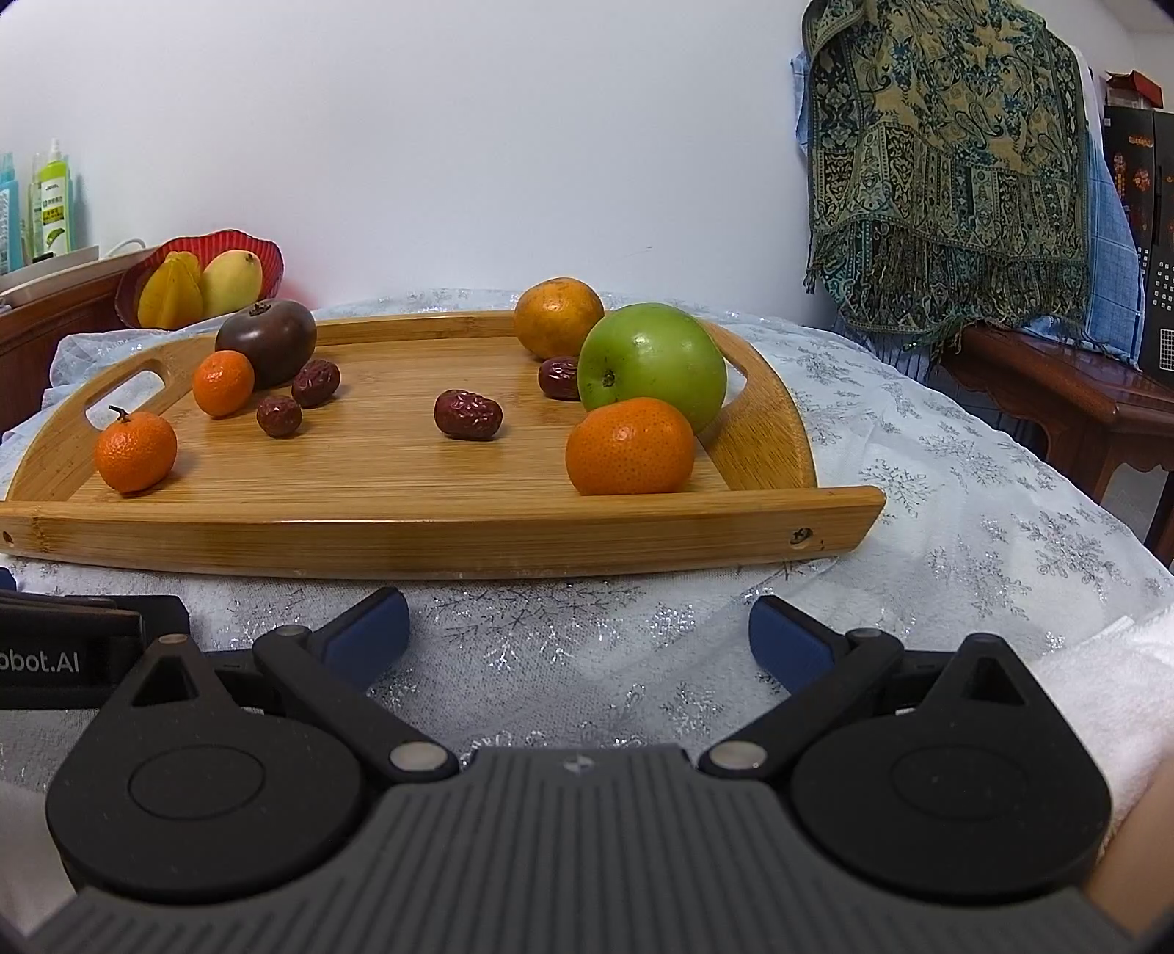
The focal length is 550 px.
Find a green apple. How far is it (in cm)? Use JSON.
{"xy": [646, 349], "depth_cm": 19.3}
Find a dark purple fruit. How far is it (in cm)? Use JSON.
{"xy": [467, 415], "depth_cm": 21.8}
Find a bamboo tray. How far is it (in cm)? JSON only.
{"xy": [373, 525], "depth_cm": 14.5}
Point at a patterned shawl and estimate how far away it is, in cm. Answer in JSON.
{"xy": [947, 111], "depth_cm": 51.0}
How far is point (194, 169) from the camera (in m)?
0.541
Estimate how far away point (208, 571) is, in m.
0.150
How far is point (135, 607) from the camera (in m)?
0.106
